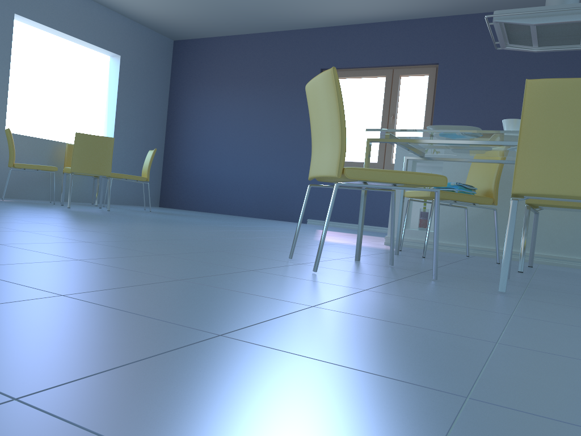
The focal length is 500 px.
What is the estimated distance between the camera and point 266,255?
2148 mm

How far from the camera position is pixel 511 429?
1.82ft

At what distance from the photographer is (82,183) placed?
6.34 metres

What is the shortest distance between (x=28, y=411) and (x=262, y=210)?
6.25 meters

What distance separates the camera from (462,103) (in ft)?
18.2

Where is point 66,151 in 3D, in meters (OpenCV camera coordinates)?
(-2.65, -0.79, 5.93)

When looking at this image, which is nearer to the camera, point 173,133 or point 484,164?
point 484,164

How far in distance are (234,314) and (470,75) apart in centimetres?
530

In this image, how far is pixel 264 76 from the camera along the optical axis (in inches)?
266

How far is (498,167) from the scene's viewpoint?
2.85 metres

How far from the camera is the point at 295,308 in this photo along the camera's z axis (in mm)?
1094

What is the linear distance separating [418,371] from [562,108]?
1.22 metres

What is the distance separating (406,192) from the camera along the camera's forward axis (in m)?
3.13

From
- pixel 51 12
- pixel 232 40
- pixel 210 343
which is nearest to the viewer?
pixel 210 343

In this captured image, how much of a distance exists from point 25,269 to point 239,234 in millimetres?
2025

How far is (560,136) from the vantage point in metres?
1.60

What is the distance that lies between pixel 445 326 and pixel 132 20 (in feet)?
22.6

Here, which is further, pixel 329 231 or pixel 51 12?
pixel 51 12

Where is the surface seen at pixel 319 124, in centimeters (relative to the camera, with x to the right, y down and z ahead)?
(11, -35, 186)

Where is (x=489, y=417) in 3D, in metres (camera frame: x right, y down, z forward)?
(0.23, 0.23, 0.58)

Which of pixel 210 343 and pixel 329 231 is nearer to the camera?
pixel 210 343

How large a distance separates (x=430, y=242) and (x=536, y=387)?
2.87m

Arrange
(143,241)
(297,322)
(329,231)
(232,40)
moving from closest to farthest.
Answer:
(297,322) < (143,241) < (329,231) < (232,40)
